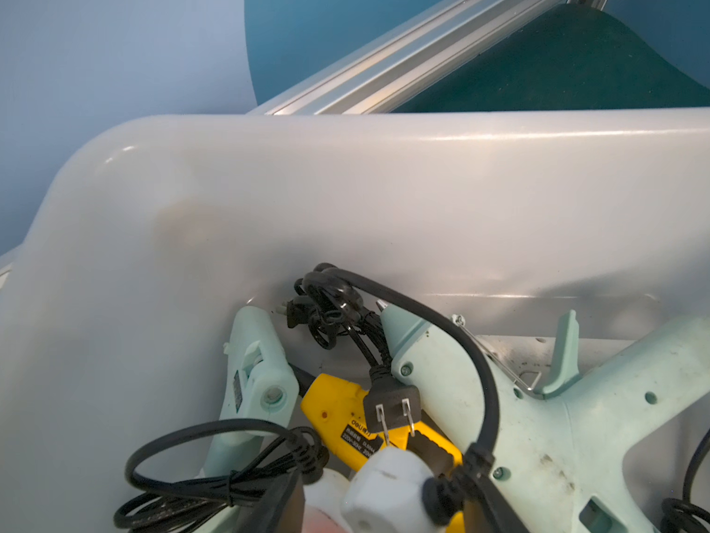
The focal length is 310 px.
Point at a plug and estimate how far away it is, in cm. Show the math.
Position in the image: (391, 402)
Edges: (364, 408), (420, 401)
Span in the image = sqrt((420 - 364)^2 + (408 - 401)^2) = 56 px
True span ≈ 2.6 cm
Depth = focal length * true span / span in the image = 310 * 2.6 / 56 = 14.4 cm
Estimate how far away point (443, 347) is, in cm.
14.9
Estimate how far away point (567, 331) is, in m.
0.17
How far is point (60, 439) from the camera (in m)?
0.12
